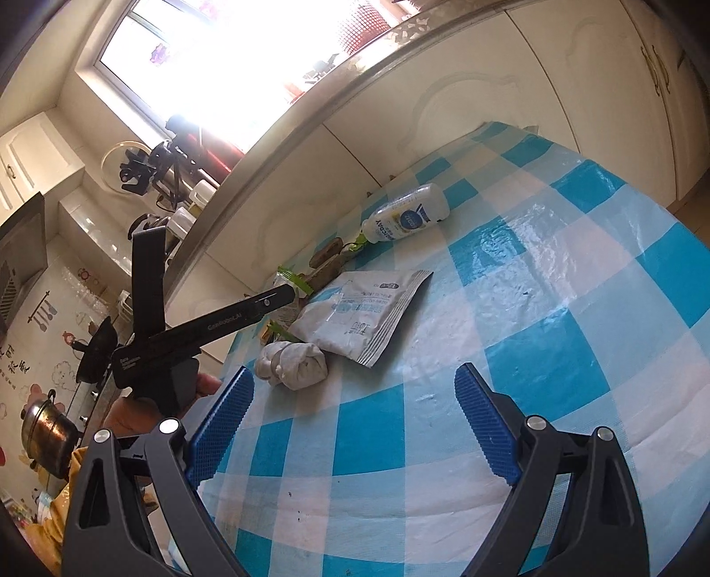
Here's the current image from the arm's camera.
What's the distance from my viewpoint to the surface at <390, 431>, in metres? 0.149m.
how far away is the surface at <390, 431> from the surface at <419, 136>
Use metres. 0.438m.
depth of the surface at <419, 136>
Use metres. 0.400m.
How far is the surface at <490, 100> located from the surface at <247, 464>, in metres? 0.608m.
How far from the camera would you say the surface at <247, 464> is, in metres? 0.215m.
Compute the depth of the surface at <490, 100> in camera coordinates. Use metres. 0.336m.
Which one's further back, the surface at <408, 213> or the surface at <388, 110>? The surface at <388, 110>.
